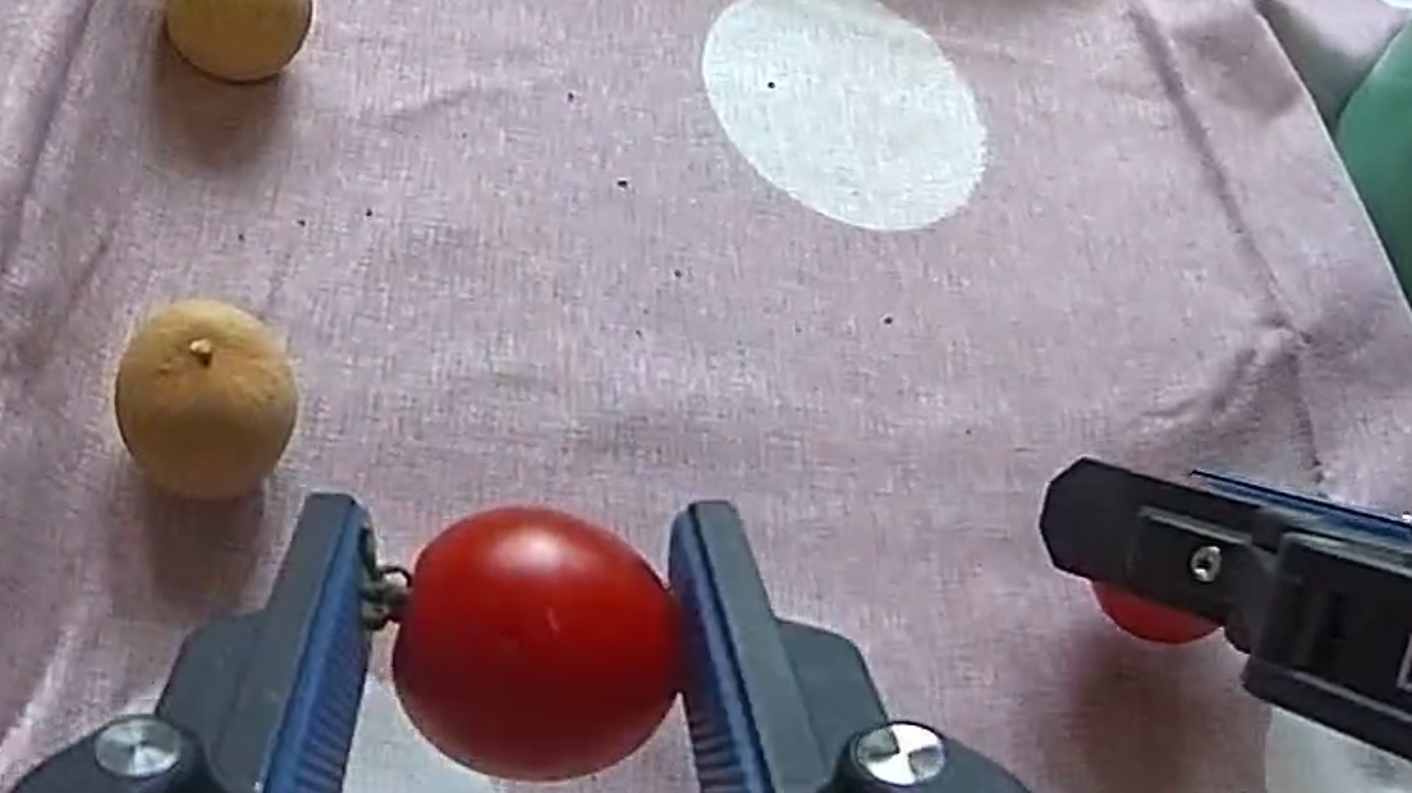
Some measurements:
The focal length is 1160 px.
est. distance the yellow-green fruit @ x=202, y=384 to the red tomato @ x=534, y=639 ... 6.6 centimeters
deeper of the yellow-green fruit @ x=202, y=384 and the red tomato @ x=534, y=639 ... the yellow-green fruit
the yellow-green fruit @ x=202, y=384 width (real) ... 2.5 centimeters
